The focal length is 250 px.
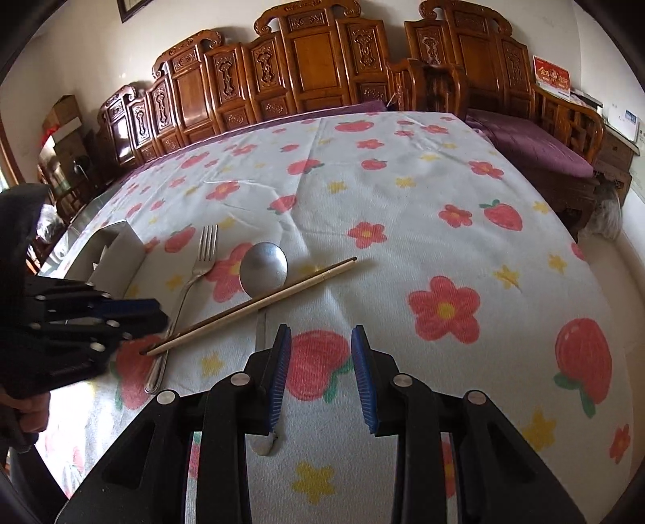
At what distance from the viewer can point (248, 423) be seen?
0.210 ft

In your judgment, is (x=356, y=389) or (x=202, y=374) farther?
(x=202, y=374)

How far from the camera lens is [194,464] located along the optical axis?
10.9 cm

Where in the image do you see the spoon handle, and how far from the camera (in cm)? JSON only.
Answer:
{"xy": [260, 326], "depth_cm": 17.7}

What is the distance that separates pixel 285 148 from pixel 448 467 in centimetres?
47.1

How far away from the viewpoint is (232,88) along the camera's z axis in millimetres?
956

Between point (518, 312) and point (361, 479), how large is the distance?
15.5 cm

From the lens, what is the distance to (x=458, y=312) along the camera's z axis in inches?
6.04

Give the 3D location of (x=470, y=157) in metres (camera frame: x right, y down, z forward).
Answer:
(0.221, -0.169, 0.291)

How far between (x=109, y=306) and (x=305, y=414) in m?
0.159

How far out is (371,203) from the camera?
248mm

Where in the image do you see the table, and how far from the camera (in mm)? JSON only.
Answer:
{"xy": [403, 181], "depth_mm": 267}

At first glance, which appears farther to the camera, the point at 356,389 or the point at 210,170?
the point at 210,170

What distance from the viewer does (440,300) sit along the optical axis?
0.163 m

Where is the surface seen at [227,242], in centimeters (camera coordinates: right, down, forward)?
(-10.0, -3.1, 25.1)

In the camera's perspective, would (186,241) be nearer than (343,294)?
No

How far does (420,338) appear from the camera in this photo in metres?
0.148

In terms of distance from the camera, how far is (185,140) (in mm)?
1149

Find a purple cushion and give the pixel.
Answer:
(536, 141)
